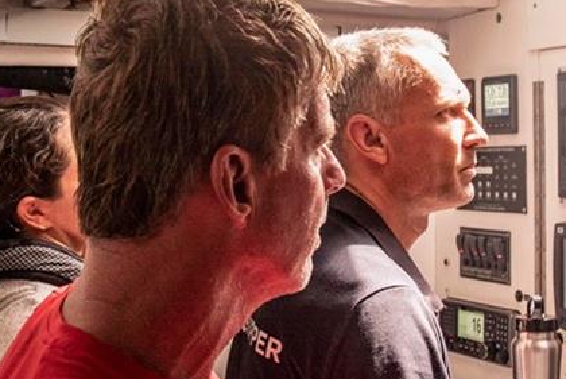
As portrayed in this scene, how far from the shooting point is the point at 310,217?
1.23 m

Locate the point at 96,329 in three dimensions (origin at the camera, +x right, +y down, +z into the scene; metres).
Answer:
(-0.20, 0.15, 1.09)

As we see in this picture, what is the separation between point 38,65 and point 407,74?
112 centimetres

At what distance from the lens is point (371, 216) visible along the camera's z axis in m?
1.95

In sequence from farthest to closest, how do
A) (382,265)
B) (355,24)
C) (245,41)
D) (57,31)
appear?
(355,24) → (57,31) → (382,265) → (245,41)

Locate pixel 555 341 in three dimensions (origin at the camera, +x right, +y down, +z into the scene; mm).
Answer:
(639, 356, 2361)

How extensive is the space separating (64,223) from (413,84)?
0.81 m

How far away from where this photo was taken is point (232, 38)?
1.08 m

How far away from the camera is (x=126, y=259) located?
3.60 feet

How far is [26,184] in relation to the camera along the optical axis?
2160mm

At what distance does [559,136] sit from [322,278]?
145 centimetres

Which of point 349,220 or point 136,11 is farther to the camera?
point 349,220

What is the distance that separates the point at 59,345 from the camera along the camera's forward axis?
3.55 ft

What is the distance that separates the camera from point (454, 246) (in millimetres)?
3416

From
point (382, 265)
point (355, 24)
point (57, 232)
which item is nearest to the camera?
point (382, 265)

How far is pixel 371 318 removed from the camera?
1648 millimetres

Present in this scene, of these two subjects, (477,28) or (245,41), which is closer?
(245,41)

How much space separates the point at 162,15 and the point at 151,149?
14 cm

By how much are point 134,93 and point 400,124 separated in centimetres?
109

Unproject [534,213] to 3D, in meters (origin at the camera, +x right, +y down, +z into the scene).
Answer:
(0.76, 0.07, 3.05)

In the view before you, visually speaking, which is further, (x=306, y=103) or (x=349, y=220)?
(x=349, y=220)

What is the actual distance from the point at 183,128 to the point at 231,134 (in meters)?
0.05

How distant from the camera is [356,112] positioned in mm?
2087
